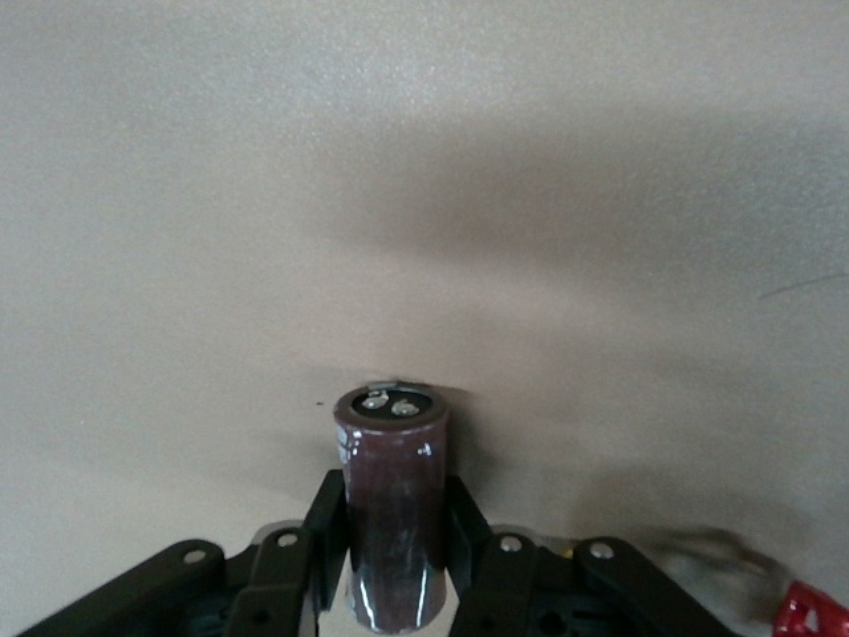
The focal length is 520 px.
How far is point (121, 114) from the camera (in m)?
0.137
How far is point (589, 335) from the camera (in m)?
0.134
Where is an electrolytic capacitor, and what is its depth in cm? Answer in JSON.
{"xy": [391, 518], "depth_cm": 12.8}
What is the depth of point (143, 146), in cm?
13.8
